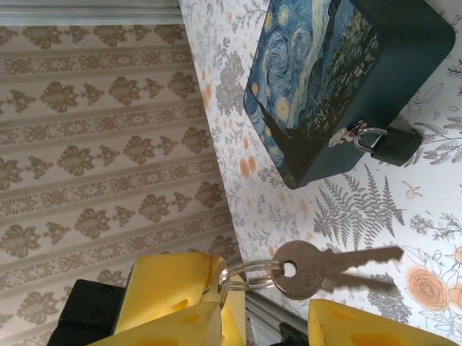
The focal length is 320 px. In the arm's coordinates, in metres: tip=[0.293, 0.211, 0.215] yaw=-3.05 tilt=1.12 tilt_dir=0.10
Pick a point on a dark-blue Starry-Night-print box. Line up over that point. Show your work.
Dark-blue Starry-Night-print box: pixel (323, 72)
Spot straight below the gripper: right of the picture
Offset right in the picture ≈ -0.141 m
Offset up in the picture ≈ 0.051 m
Picture right, in the arm's axes = (cos(yaw), sin(yaw)) = (cos(-3.05), sin(-3.05)) = (-0.996, -0.091)
Picture up, in the arm's axes = (-sin(yaw), cos(yaw)) = (0.091, -0.996)
Move = offset right × picture right + offset up × picture up = -0.141 × (-0.996, -0.091) + 0.051 × (0.091, -0.996) = (0.145, -0.038) m
New position = tip + move = (0.293, 0.211) + (0.145, -0.038) = (0.438, 0.173) m
Length of the move = √(0.145² + (-0.038)²) = 0.150 m
Already lined up (within 0.02 m)? 0.150 ≥ 0.02, so no
